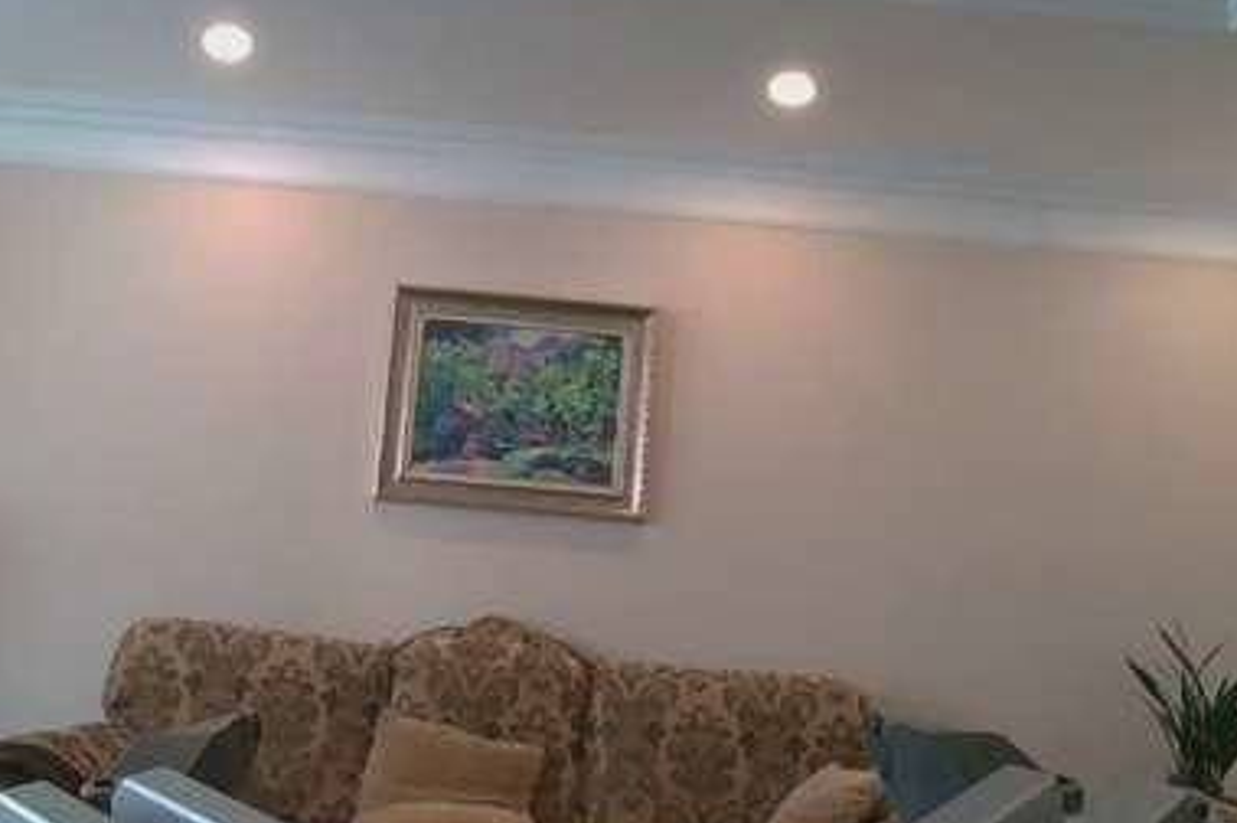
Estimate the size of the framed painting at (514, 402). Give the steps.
True size ≈ 78.1 cm
Opposite edges: (389, 392), (652, 415)
Apparent size = √((652 − 389)² + (415 − 392)²) = 264 px
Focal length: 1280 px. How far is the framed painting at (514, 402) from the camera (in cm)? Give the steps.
Distance = focal length × true size ÷ apparent size = 1280 × 78.1 ÷ 264 = 378.7 cm
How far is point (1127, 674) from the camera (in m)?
3.705
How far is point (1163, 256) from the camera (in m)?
3.939
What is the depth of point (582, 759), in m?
3.363
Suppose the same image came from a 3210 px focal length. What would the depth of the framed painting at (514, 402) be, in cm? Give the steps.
Distance = focal length × true size ÷ apparent size = 3210 × 78.1 ÷ 264 = 949.6 cm
